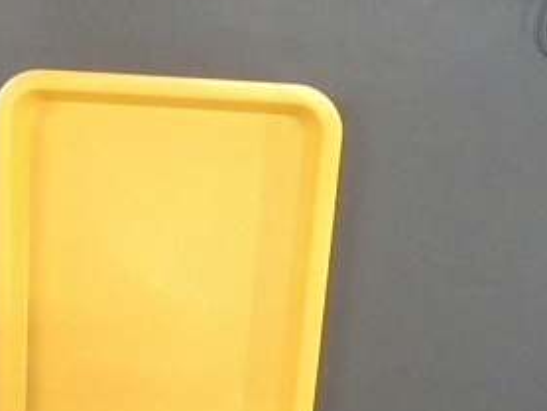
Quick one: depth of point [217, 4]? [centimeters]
roughly 59.7 cm

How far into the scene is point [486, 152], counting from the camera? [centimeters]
roughly 63.7 cm

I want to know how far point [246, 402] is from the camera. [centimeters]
roughly 64.6 cm

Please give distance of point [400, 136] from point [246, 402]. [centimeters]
roughly 25.2 cm

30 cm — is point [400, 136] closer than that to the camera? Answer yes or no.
no

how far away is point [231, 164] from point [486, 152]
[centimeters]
roughly 20.1 cm

